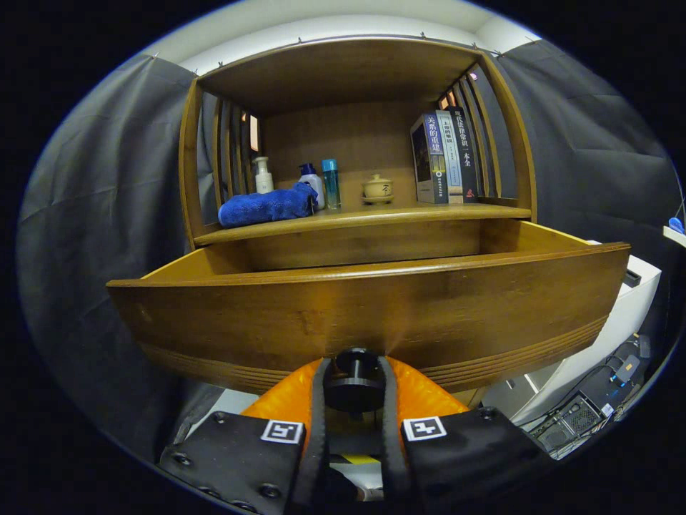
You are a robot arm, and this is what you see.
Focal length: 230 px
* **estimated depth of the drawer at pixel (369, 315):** 0.133 metres
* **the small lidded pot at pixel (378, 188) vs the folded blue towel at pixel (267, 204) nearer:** The folded blue towel
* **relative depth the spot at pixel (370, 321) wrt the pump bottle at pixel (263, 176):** -0.430 metres
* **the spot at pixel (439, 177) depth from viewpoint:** 0.424 metres
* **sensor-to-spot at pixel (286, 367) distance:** 0.155 metres
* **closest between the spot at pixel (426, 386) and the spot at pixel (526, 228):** The spot at pixel (426, 386)
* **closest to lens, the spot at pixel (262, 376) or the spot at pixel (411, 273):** The spot at pixel (411, 273)
